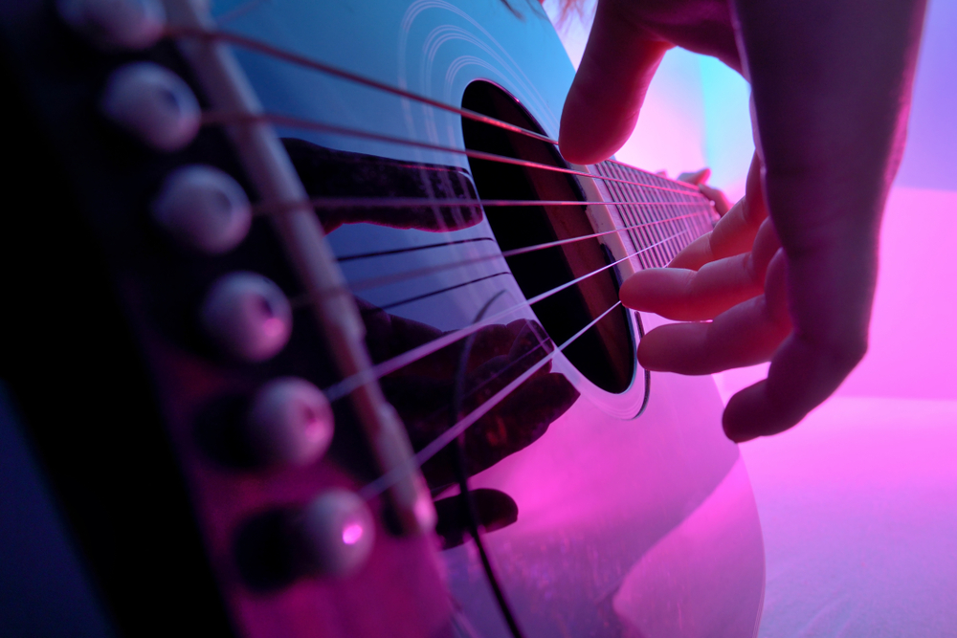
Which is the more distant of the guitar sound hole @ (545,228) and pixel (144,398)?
The guitar sound hole @ (545,228)
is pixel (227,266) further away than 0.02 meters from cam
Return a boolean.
True
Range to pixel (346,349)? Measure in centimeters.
5 centimeters
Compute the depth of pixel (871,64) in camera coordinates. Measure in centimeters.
7 centimeters
